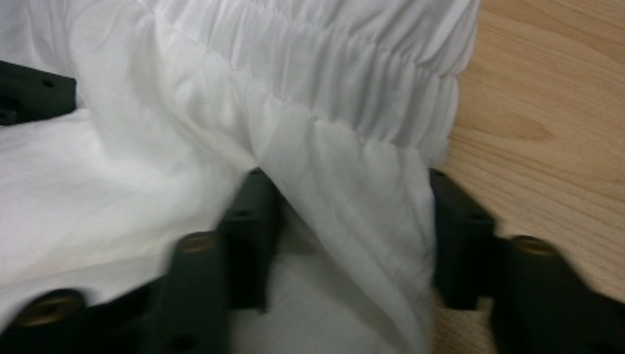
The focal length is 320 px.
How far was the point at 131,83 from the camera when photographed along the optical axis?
116 mm

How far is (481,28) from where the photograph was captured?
0.145 m

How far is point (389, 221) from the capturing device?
0.084 metres

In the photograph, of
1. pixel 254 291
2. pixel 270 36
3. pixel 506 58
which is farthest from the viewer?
pixel 506 58

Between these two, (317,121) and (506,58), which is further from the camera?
(506,58)

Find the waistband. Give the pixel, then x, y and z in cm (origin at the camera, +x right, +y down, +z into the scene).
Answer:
(332, 67), at (0.6, -3.2, 9.3)

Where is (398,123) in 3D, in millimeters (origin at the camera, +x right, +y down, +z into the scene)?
(25, -16, 94)

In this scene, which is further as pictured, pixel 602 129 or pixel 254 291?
pixel 602 129

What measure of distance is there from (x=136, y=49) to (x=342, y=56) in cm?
7.9

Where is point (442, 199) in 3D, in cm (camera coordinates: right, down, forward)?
(3.2, 0.6, 7.9)

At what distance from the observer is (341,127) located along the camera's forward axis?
0.093 m

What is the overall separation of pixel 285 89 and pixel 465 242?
64 mm

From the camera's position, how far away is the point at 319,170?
0.088m

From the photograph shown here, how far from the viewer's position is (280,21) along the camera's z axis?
97mm

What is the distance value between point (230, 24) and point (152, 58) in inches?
1.34

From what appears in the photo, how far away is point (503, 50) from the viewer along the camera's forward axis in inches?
5.52

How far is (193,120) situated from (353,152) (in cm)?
6.0

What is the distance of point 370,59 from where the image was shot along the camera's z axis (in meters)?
0.092
